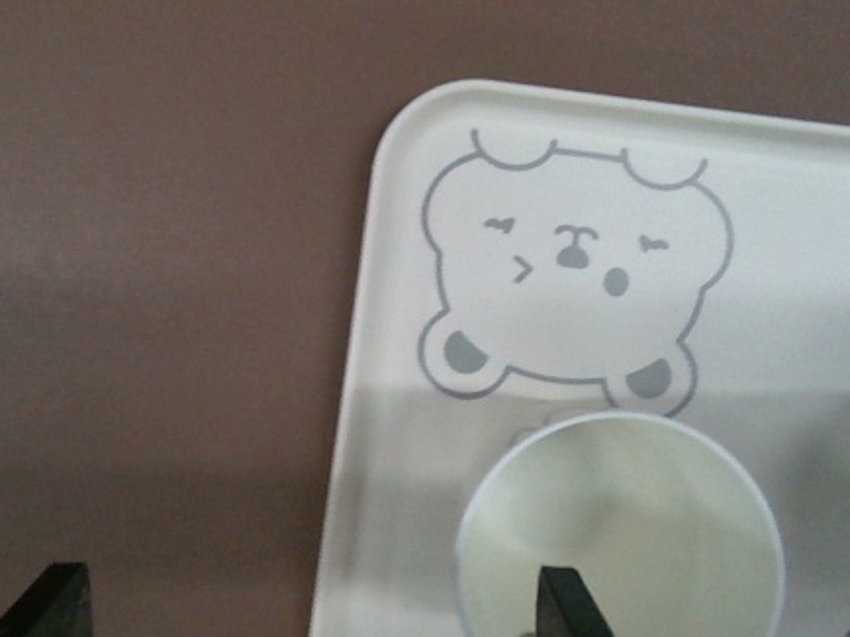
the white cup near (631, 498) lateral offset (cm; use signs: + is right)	10.2
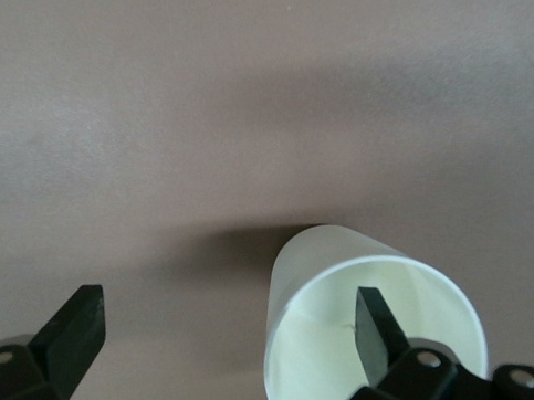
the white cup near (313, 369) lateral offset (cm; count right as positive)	3.5
